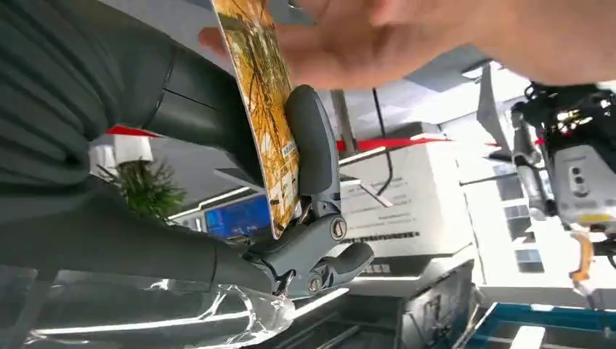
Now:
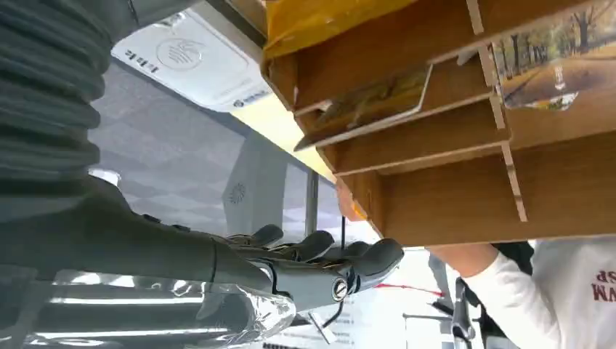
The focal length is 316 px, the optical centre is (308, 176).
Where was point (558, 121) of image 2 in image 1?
out of view
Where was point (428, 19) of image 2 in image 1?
out of view
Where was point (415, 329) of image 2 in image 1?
[475, 194]
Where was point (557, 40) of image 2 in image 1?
out of view
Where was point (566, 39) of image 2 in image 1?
out of view
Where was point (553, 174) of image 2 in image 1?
out of view
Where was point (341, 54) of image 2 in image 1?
out of view
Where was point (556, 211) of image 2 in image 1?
out of view
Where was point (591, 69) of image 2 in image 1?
out of view
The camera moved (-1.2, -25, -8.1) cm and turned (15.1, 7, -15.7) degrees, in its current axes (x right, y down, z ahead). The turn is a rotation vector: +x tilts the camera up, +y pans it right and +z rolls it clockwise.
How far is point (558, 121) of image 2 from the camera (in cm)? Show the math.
In image 1: out of view, so can't triangulate
Estimated depth ≈ 20.3 cm
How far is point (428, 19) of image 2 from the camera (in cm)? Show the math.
In image 1: out of view, so can't triangulate
Estimated depth ≈ 15.3 cm
